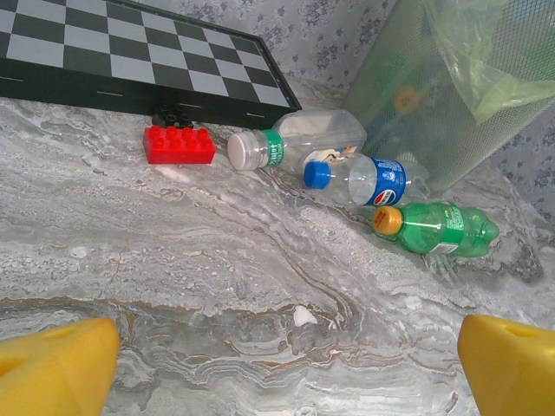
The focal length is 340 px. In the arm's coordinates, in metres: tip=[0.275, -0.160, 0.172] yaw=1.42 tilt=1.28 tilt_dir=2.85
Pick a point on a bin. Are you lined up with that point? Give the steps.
Bin: pixel (434, 139)
Going straight down, the gripper lands: below the image
Gap right in the image ≈ 0.223 m
Gap up in the image ≈ 0.313 m
Image right, in the arm's axes = (cos(yaw), sin(yaw)) = (cos(1.42), sin(1.42)) = (0.150, 0.989)
Image up, in the arm's axes = (-sin(yaw), cos(yaw)) = (-0.989, 0.150)
Move = gap right × image right + gap up × image up = 0.223 × (0.150, 0.989) + 0.313 × (-0.989, 0.150) = (-0.276, 0.267) m
Target = tip + move = (0.275, -0.160) + (-0.276, 0.267) = (-0.001, 0.107) m
Distance to move = √((-0.276)² + 0.267²) = 0.384 m
Lined up (within 0.02 m)? 0.384 ≥ 0.02, so no
